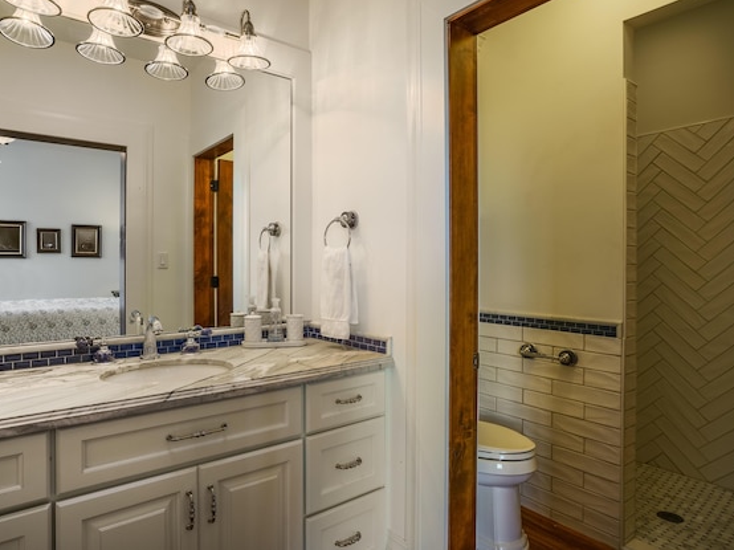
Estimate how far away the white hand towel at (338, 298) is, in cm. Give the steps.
Edges: (338, 247), (338, 339)
Physical span ≈ 38.3 cm
Span in the image = 339 - 247 = 92 px
Focal length ≈ 450 px
Depth = focal length · physical span / span in the image = 450 · 38.3 / 92 = 187.3 cm
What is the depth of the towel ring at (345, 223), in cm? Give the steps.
Edges: (348, 210), (348, 247)
Physical span ≈ 15.7 cm
Span in the image = 247 - 210 = 37 px
Depth = focal length · physical span / span in the image = 450 · 15.7 / 37 = 190.9 cm
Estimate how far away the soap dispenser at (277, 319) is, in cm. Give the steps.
Edges: (276, 297), (275, 342)
Physical span ≈ 20.0 cm
Span in the image = √((276 - 275)² + (342 - 297)²) = 45 px
Depth = focal length · physical span / span in the image = 450 · 20.0 / 45 = 200.0 cm
